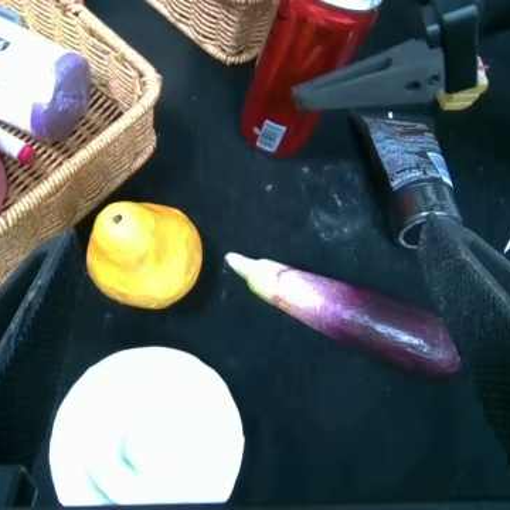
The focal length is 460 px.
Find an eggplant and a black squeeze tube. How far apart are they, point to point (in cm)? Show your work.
Eggplant: at (378, 325), depth ≈ 29.4 cm
Black squeeze tube: at (403, 153), depth ≈ 35.1 cm
Difference across the image ≈ 12.9 cm
Depth difference = 35.1 − 29.4 = 5.7 cm
Straight-line distance = √(difference across the image² + depth difference²) = √(12.9² + 5.7²) = 14.1 cm
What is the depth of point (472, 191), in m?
0.386
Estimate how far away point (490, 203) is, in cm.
38.4
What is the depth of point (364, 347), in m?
0.300
